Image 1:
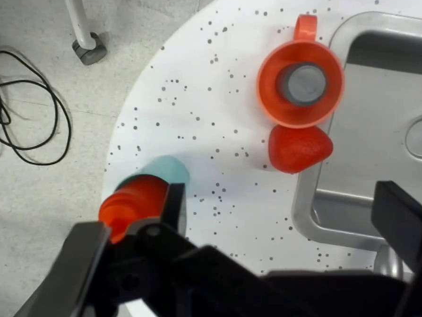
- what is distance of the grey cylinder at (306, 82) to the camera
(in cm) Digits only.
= 22
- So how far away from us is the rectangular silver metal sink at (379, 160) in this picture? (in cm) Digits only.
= 34
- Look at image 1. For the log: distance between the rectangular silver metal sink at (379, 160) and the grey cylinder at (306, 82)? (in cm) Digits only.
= 17
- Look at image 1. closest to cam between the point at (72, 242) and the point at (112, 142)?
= point at (72, 242)
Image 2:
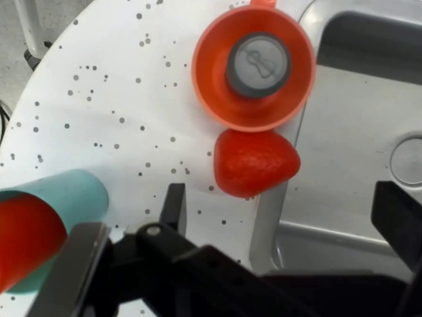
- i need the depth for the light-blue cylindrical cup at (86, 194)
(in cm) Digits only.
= 20
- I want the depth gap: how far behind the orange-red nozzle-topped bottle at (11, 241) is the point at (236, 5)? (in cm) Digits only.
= 6
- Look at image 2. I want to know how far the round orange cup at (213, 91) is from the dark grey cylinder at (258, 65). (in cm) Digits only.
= 4
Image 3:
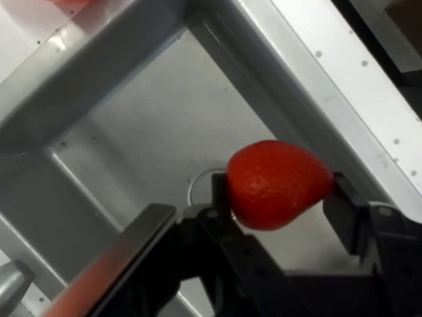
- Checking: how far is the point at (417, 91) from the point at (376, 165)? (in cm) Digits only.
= 48
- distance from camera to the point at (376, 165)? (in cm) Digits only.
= 17
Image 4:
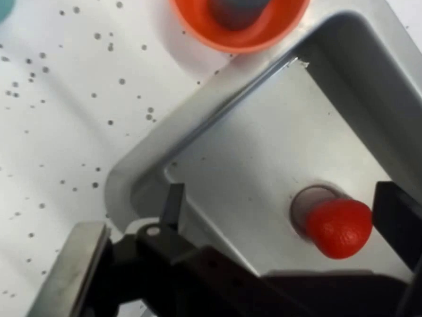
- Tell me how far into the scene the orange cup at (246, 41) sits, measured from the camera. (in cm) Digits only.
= 16
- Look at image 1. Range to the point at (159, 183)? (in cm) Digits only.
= 25
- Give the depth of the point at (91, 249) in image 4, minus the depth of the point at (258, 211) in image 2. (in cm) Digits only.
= -11
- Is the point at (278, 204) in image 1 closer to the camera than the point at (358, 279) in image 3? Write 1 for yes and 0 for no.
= 0
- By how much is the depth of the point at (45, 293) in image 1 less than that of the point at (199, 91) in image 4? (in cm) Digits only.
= 10
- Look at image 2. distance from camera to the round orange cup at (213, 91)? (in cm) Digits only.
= 18
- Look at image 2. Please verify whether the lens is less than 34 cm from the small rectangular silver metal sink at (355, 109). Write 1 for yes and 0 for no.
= 1
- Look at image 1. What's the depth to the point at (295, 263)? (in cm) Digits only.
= 32
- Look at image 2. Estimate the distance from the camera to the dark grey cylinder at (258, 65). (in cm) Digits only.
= 15
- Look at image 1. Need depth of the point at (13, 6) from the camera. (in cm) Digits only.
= 91
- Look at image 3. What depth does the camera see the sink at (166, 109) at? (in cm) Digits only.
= 23
